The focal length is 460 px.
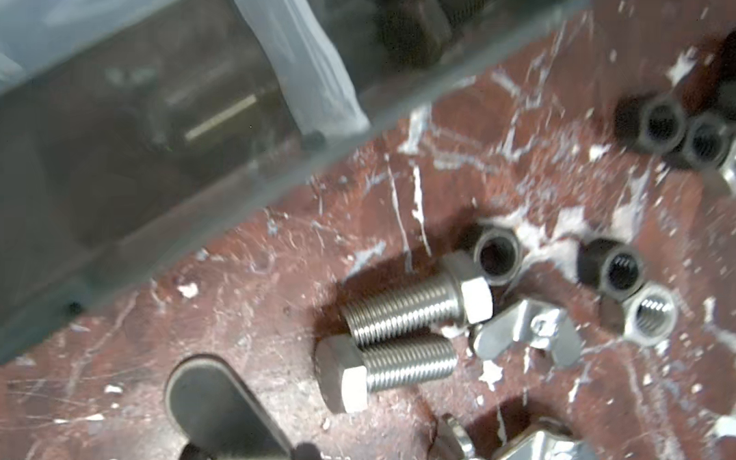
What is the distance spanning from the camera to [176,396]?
8.4 centimetres

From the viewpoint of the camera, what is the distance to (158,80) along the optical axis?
5.58 inches

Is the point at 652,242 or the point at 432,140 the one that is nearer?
the point at 432,140

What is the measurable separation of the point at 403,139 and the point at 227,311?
8.9 cm

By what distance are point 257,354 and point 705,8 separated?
22.8cm

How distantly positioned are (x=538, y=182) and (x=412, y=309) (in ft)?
0.247

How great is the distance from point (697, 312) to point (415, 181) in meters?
0.147

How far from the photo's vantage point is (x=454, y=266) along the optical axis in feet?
0.578

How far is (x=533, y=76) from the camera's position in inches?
7.80

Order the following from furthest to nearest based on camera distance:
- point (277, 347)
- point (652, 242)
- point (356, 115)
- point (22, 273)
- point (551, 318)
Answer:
point (652, 242) → point (551, 318) → point (277, 347) → point (22, 273) → point (356, 115)

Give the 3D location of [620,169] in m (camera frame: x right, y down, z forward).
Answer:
(0.100, -0.024, 0.219)

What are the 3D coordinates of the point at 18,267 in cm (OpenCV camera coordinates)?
(-11.5, 1.2, 13.2)

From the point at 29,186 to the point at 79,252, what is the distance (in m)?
0.026

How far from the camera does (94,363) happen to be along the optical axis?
0.480ft

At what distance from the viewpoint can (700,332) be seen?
0.246 m

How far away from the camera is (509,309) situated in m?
0.189

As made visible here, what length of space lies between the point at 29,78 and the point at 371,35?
11.8cm

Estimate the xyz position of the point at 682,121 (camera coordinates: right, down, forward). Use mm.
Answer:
(118, -40, 211)

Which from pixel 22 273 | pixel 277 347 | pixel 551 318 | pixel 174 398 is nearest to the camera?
pixel 174 398

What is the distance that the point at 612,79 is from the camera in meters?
0.212

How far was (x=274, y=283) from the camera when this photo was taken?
0.168m

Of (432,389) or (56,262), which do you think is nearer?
(56,262)
